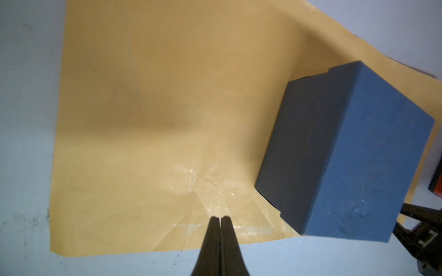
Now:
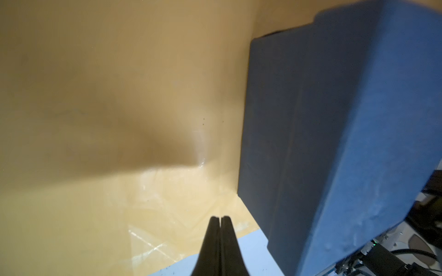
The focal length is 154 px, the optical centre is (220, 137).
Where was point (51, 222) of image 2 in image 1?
[190, 240]
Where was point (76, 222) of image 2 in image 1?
[200, 243]
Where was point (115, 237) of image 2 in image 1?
hidden
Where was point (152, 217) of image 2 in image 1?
hidden
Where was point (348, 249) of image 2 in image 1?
moved
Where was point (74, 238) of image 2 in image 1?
[195, 253]
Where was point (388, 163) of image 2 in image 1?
moved
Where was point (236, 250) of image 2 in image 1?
on the gripper
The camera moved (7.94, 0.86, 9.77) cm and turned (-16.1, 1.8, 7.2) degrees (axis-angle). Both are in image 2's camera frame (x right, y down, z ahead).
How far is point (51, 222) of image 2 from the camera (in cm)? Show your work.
Same point in image 1: (190, 240)
Lens distortion: small, but non-square pixels can throw off triangulation
Estimated depth ≈ 9.8 cm
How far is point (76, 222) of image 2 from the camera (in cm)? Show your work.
Same point in image 1: (200, 243)
Lens distortion: small, but non-square pixels can throw off triangulation
Estimated depth ≈ 10.4 cm
